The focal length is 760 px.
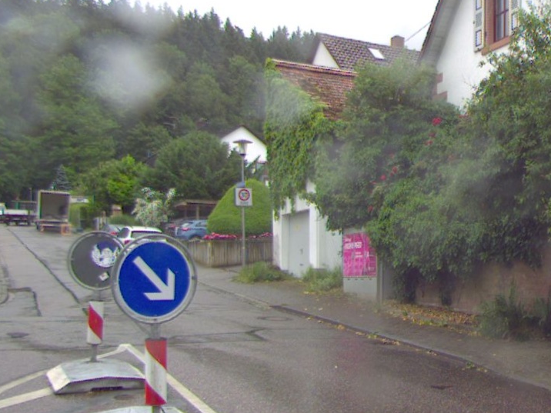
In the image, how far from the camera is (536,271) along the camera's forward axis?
41.7ft

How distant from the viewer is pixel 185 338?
6294mm

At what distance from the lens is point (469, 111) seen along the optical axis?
36.5 ft

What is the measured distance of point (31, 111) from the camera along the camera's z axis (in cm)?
611

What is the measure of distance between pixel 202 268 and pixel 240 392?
66.3 feet

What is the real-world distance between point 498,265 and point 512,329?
2007 mm

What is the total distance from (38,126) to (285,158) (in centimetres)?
1984

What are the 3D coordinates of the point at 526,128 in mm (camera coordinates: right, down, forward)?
(3433, -1048, 10061)

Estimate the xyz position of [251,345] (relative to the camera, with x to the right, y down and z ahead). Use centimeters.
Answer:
(-18, 109, 626)

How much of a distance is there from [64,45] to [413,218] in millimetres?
10162

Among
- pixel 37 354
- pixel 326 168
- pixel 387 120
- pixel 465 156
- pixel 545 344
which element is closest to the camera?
pixel 37 354

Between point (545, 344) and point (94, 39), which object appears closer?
point (94, 39)

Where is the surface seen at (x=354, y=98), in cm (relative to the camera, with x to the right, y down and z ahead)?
(194, -249, 1853)

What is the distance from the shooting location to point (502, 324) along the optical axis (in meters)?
12.2

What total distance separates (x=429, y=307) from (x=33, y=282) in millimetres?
10406

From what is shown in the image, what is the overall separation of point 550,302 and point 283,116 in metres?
14.1

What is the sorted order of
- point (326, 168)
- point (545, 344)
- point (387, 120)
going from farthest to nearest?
point (326, 168), point (387, 120), point (545, 344)

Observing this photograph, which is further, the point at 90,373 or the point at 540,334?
the point at 540,334

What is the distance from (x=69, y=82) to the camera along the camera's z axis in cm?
617

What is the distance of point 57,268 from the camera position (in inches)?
241

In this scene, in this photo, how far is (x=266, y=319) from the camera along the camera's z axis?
21.0 feet

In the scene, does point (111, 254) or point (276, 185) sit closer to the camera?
point (111, 254)

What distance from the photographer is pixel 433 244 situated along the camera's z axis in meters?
14.7
